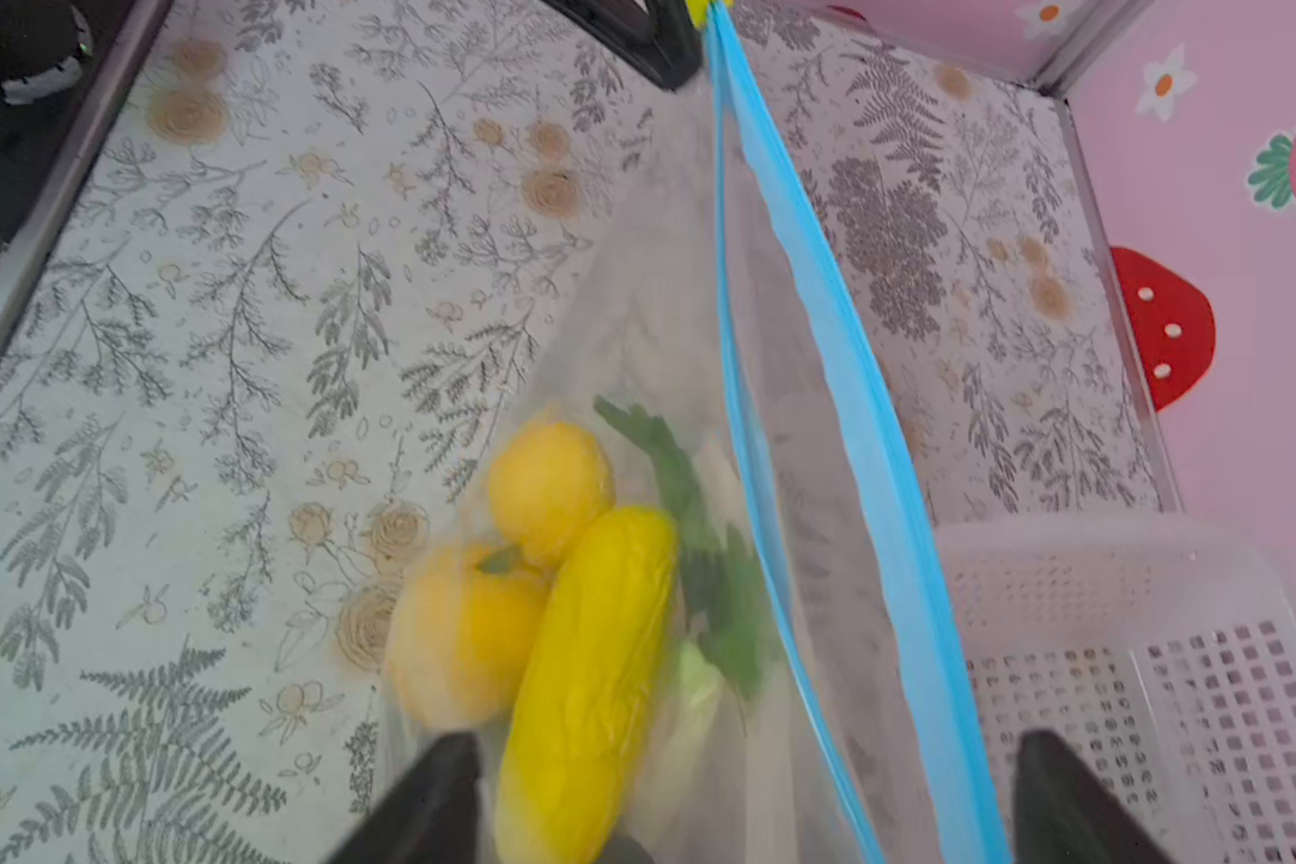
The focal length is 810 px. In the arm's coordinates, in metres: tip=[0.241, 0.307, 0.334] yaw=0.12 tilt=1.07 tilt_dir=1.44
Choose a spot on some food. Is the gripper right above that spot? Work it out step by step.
Food: pixel (474, 596)
Where the gripper would land: (423, 840)
Error right in the picture ≈ -0.004 m
Error up in the picture ≈ 0.078 m
Picture right, in the arm's axes = (cos(yaw), sin(yaw)) = (cos(0.12), sin(0.12)) = (0.993, 0.120)
Picture up, in the arm's axes = (-sin(yaw), cos(yaw)) = (-0.120, 0.993)
Move = error right × picture right + error up × picture up = -0.004 × (0.993, 0.120) + 0.078 × (-0.120, 0.993) = (-0.013, 0.077) m
New position = tip + move = (0.241, 0.307) + (-0.013, 0.077) = (0.228, 0.384) m
Length of the move = √((-0.013)² + 0.077²) = 0.078 m
Lined up (within 0.02 m)? 0.078 ≥ 0.02, so no
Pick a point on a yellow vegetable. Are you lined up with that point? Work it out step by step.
Yellow vegetable: pixel (585, 695)
Where the gripper would land: (423, 840)
Error right in the picture ≈ 0.035 m
Error up in the picture ≈ 0.039 m
Picture right, in the arm's axes = (cos(yaw), sin(yaw)) = (cos(0.12), sin(0.12)) = (0.993, 0.120)
Picture up, in the arm's axes = (-sin(yaw), cos(yaw)) = (-0.120, 0.993)
Move = error right × picture right + error up × picture up = 0.035 × (0.993, 0.120) + 0.039 × (-0.120, 0.993) = (0.030, 0.043) m
New position = tip + move = (0.241, 0.307) + (0.030, 0.043) = (0.271, 0.350) m
Length of the move = √(0.030² + 0.043²) = 0.052 m
Lined up (within 0.02 m)? 0.052 ≥ 0.02, so no
